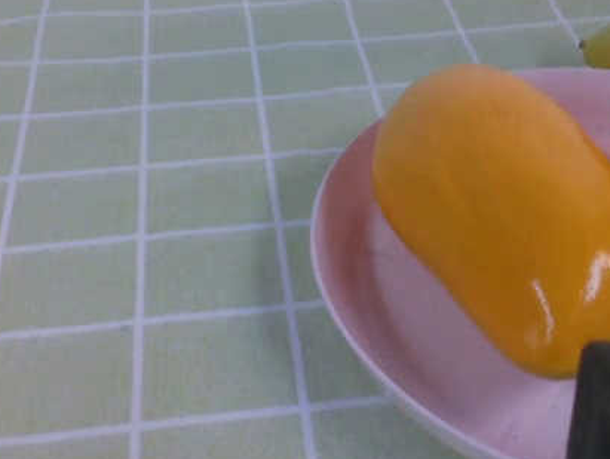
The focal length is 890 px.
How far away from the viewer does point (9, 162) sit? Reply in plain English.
346 mm from the camera.
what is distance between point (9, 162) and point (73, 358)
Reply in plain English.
It's about 106 mm.
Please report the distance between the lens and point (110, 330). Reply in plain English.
Looks like 282 mm.
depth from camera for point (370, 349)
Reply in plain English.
I'd estimate 266 mm.
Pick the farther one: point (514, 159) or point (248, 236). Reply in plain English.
It would be point (248, 236).
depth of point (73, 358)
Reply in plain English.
About 274 mm from the camera.
